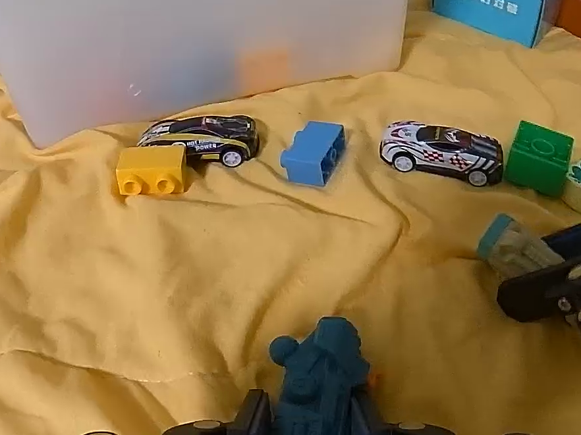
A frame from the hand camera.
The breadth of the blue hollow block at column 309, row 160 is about 24 millimeters.
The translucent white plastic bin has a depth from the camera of 204 millimeters.
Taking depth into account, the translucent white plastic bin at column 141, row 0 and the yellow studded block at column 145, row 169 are 90 millimeters apart.
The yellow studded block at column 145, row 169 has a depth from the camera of 211 millimeters.
